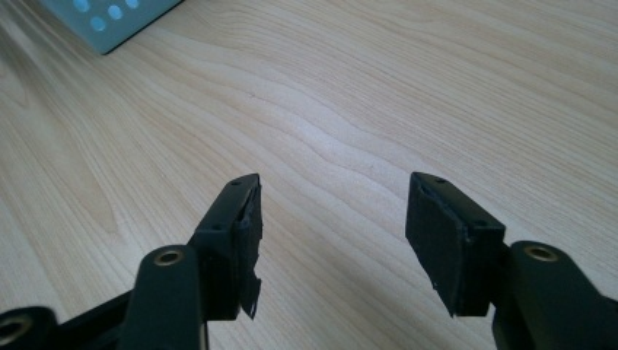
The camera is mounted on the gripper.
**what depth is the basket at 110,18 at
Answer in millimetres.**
229 millimetres

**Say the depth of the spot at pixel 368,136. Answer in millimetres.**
179 millimetres

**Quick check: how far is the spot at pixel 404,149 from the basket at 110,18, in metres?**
0.228 metres

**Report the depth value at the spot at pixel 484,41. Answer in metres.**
0.200 metres

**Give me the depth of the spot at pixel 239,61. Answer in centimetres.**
22.1 centimetres

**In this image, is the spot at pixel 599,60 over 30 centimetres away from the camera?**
No

